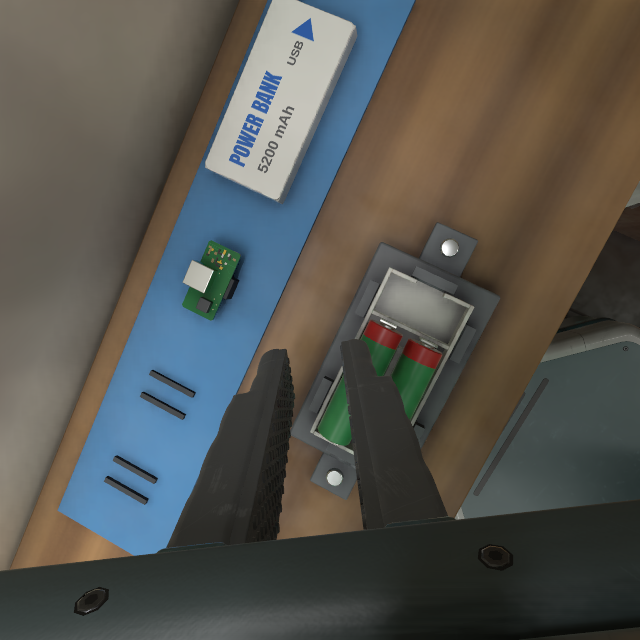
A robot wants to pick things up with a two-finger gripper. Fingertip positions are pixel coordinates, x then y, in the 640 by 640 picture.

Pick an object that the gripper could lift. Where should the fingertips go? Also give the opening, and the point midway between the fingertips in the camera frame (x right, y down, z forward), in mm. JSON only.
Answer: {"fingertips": [[178, 263], [252, 298]], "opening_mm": 48, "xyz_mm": [-60, -22, 266]}

